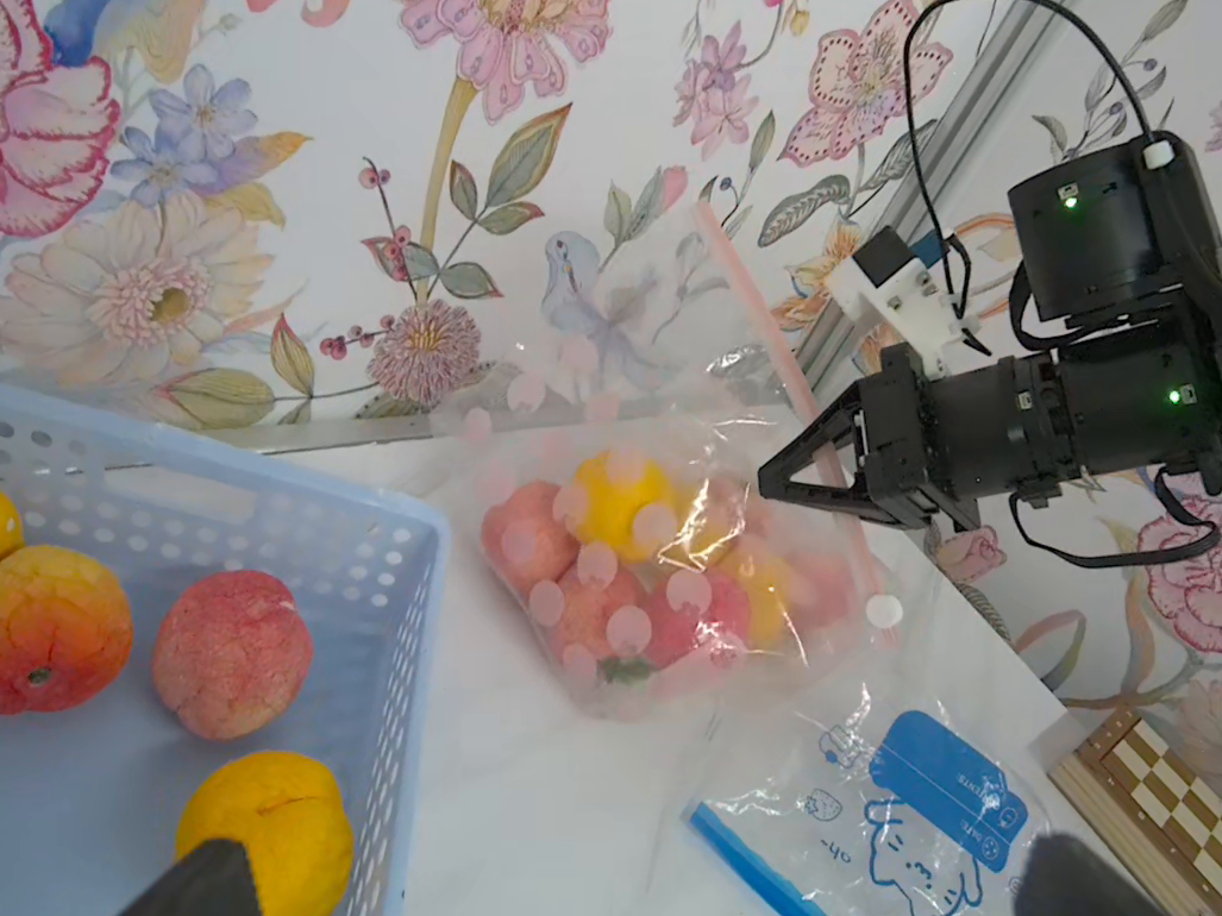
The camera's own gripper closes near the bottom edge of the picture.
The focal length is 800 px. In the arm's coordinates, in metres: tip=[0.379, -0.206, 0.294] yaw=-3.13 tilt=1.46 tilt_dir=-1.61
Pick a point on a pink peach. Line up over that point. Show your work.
Pink peach: pixel (232, 656)
Spot straight below the gripper: below the picture
Error right in the picture ~ -0.090 m
Error up in the picture ~ 0.184 m
Picture right, in the arm's axes = (cos(yaw), sin(yaw)) = (cos(-3.13), sin(-3.13)) = (-1.000, -0.012)
Picture up, in the arm's axes = (-sin(yaw), cos(yaw)) = (0.012, -1.000)
Move = error right * picture right + error up * picture up = -0.090 * (-1.000, -0.012) + 0.184 * (0.012, -1.000) = (0.092, -0.183) m
Target = tip + move = (0.379, -0.206) + (0.092, -0.183) = (0.471, -0.389) m
Length of the move = sqrt(0.092**2 + (-0.183)**2) = 0.205 m
Lined up already (within 0.02 m)? 0.205 >= 0.02, so no
